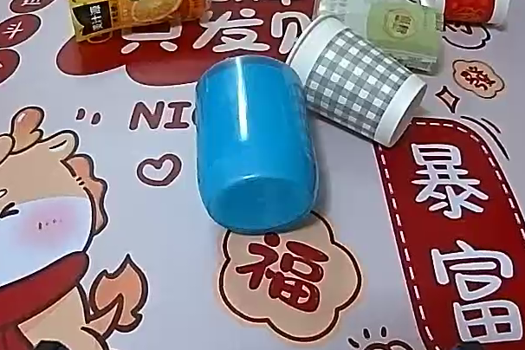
[request] Suppose the picture is shown in a mirror. Does the grey checked paper cup at pixel (355, 87) then appear on the left?
[reply] Yes
[request] Scanning upward from the bottom edge of the image, which of the grey checked paper cup at pixel (355, 87) or the blue cup at pixel (255, 158) do you hit last?
[reply] The grey checked paper cup
[request] If the blue cup at pixel (255, 158) tows the grey checked paper cup at pixel (355, 87) behind it, which way is the pair heading in the image, right or left?
[reply] Left
